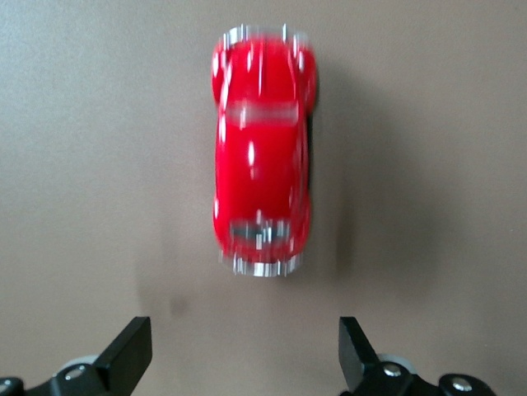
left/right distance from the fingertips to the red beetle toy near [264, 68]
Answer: 0.4 in to the right
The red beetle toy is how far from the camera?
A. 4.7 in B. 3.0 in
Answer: A
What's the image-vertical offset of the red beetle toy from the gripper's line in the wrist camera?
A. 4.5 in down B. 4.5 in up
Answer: B
